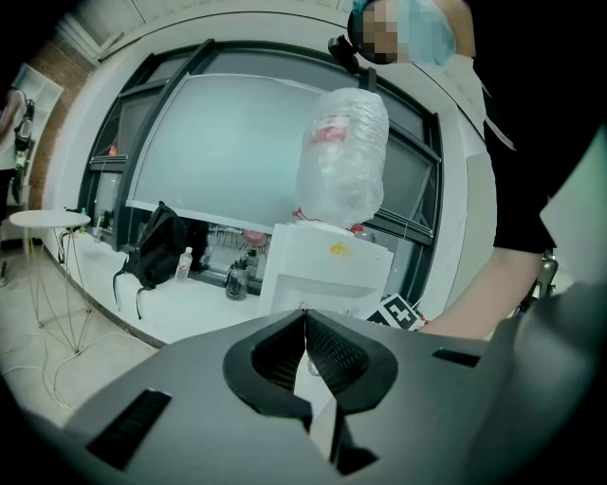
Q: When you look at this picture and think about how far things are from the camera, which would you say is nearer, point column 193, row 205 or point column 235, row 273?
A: point column 235, row 273
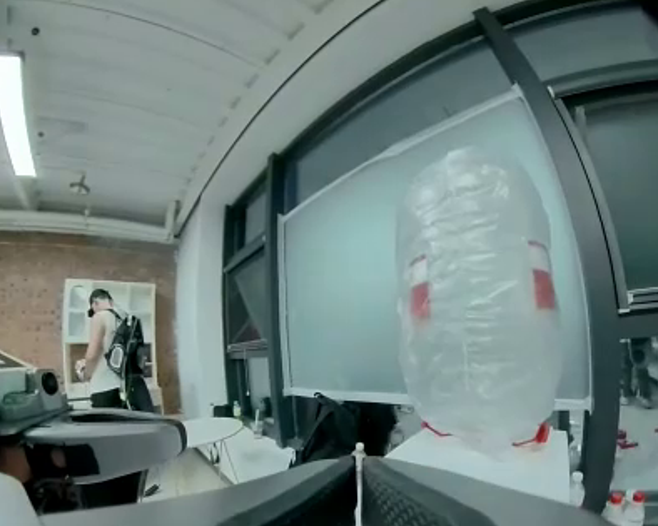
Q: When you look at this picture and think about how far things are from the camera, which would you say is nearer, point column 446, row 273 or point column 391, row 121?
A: point column 446, row 273
